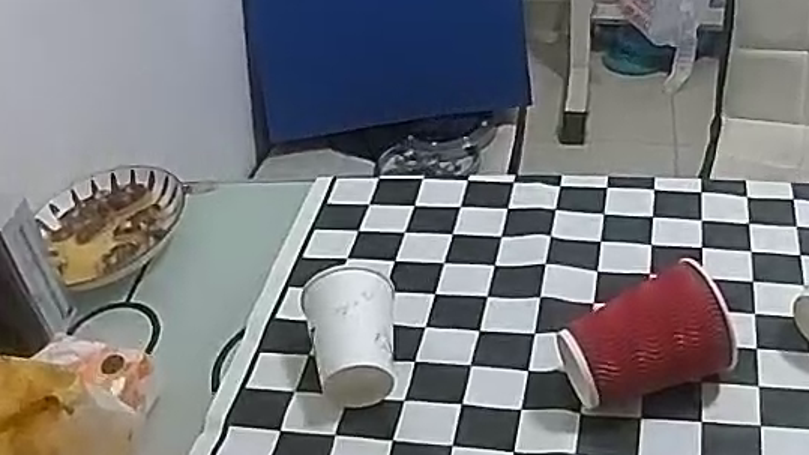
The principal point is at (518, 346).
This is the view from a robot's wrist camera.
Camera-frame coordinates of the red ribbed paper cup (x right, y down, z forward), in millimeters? 83, -17, 634
